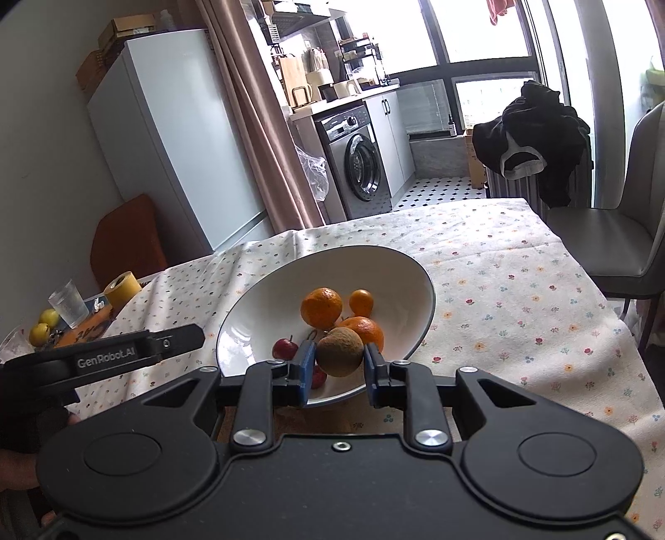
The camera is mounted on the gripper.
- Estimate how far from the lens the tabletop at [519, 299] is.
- 25.3 cm
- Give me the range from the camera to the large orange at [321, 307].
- 27.5 cm
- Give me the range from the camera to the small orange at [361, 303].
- 28.5 cm
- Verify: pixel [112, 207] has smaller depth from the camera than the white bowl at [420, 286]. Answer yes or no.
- No
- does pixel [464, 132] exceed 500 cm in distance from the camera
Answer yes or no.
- No
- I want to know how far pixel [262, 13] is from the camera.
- 115.1 cm
